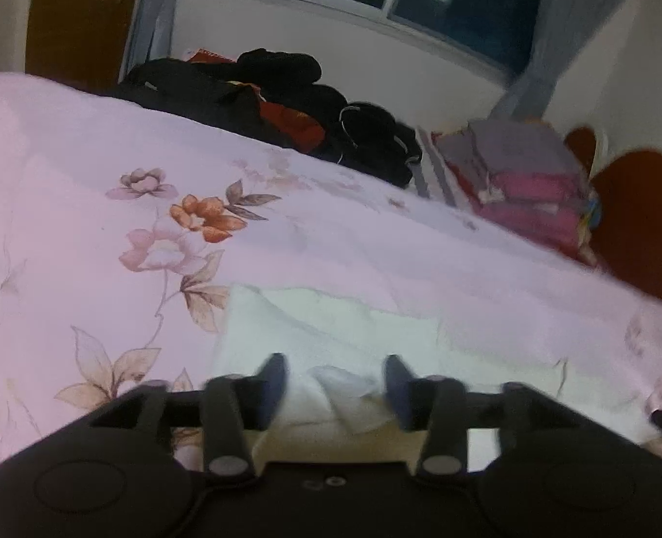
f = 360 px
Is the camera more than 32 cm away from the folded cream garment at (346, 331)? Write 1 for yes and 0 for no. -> 0
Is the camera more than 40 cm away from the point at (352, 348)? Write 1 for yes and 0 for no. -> 0
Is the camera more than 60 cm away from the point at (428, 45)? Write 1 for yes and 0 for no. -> 1
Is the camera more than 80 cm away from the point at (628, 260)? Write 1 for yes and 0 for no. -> 1
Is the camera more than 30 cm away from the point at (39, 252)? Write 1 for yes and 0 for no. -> 0
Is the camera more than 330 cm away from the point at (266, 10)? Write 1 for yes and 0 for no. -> 0
